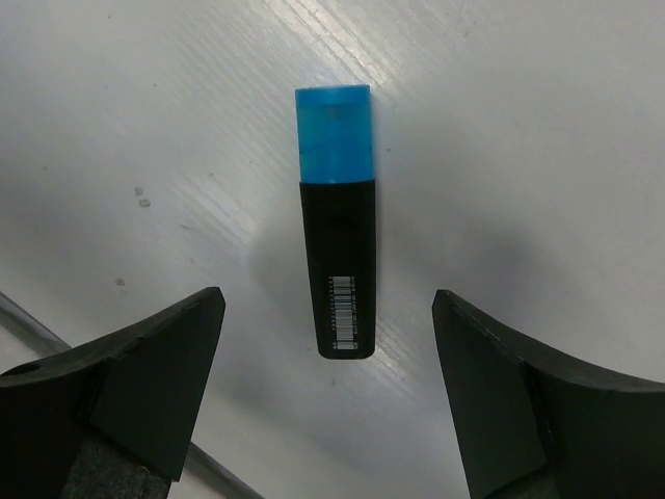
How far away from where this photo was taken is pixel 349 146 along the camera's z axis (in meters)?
0.139

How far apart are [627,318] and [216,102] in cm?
18.2

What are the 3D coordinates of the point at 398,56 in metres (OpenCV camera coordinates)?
(0.020, -0.066, 0.142)

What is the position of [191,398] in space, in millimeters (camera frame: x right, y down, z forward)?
(-44, 45, 120)

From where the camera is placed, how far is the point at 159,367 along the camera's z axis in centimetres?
10.0

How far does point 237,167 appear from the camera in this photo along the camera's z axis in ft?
0.518

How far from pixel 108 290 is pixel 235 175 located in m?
0.080

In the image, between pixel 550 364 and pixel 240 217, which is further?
pixel 240 217

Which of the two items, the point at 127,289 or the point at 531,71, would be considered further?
the point at 127,289

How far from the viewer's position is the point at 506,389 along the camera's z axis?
8.2 centimetres

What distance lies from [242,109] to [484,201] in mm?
97

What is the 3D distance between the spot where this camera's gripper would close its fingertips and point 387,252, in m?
0.032

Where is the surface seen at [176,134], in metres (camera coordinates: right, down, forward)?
(-0.064, -0.043, 0.156)

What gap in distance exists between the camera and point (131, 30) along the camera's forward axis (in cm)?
14.6

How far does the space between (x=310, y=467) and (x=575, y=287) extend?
146mm

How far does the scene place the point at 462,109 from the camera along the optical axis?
0.476ft

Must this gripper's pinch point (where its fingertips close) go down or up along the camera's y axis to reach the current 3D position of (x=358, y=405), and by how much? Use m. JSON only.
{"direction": "down", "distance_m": 0.053}

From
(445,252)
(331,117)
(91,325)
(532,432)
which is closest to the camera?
(532,432)

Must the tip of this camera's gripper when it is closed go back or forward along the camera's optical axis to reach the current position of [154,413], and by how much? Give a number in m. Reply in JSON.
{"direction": "back", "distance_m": 0.052}

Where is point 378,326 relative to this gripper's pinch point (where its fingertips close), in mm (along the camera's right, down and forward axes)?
(22, 15, 23)

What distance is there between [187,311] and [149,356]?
0.024m

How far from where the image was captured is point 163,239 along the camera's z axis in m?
0.169

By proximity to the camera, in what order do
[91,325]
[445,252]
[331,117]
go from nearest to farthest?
[331,117] < [445,252] < [91,325]

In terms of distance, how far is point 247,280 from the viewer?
0.171m

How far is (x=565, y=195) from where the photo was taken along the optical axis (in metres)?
0.151

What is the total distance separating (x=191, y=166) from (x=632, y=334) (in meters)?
0.189
